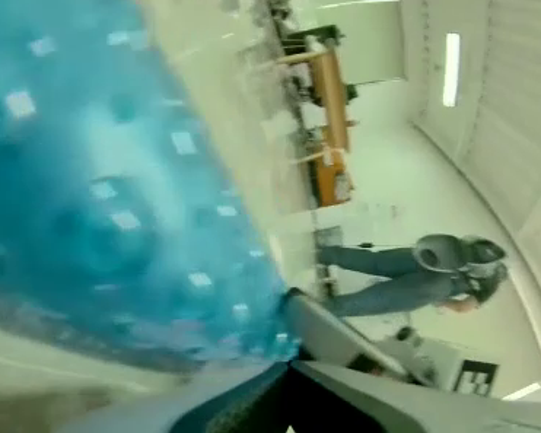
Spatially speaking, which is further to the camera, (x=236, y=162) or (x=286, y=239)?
(x=286, y=239)

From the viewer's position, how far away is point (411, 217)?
3.03 metres

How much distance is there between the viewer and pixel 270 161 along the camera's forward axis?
0.61m

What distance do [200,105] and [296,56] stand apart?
1.65 metres

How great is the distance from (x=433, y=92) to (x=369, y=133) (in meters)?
1.65

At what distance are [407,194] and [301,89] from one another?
238.9 cm

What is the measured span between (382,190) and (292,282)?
3576 millimetres

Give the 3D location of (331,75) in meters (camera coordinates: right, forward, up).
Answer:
(0.439, 1.541, 1.081)

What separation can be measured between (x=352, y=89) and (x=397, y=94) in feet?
4.75

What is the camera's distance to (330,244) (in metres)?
2.14

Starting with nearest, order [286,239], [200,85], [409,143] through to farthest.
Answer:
[200,85] → [286,239] → [409,143]

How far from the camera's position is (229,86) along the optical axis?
1.232 feet

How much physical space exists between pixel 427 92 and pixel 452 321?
4.61 m

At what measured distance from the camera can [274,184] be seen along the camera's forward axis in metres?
0.61

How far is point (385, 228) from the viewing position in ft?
10.01

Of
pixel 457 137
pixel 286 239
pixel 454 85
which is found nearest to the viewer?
pixel 286 239

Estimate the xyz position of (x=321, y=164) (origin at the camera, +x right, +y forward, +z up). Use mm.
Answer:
(750, 3268, 797)

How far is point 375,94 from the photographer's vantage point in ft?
14.20

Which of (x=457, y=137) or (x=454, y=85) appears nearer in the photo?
(x=454, y=85)

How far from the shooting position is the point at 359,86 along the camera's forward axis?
426.2cm

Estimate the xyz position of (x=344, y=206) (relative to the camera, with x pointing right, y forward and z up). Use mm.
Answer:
(1034, 3009, 162)

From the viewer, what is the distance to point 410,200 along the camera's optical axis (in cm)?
324.8

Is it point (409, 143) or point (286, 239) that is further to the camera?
point (409, 143)
